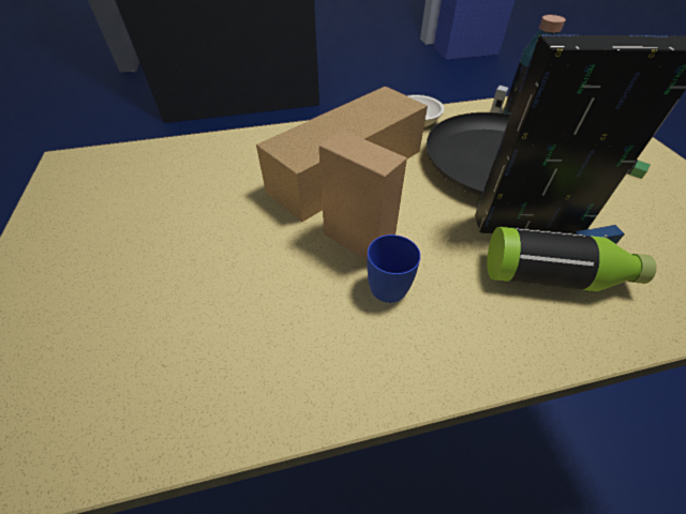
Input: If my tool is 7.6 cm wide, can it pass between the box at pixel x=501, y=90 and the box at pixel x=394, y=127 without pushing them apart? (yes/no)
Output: Yes
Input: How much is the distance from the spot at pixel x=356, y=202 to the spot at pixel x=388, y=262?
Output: Roughly 7.7 cm
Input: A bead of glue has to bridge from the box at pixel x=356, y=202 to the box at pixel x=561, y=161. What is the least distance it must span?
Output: Roughly 11.0 cm
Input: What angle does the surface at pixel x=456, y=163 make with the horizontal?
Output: Roughly 0°
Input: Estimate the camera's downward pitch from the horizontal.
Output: Roughly 49°
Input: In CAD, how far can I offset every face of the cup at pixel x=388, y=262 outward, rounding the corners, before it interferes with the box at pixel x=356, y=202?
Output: Roughly 0.7 cm
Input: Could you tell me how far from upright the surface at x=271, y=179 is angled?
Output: Roughly 0°
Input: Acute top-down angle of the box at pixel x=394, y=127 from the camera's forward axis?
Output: Roughly 47°
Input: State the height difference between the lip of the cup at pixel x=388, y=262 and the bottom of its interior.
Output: Roughly 5.1 cm
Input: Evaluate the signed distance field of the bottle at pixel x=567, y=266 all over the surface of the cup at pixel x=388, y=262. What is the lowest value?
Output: Roughly 8.4 cm
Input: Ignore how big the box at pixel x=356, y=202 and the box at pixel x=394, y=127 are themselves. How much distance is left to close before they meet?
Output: Roughly 2.9 cm
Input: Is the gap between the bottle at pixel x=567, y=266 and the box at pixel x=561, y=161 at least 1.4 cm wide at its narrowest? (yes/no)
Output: Yes
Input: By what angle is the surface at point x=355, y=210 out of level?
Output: Roughly 90°
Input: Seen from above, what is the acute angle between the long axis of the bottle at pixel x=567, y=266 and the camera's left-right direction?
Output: Roughly 9°
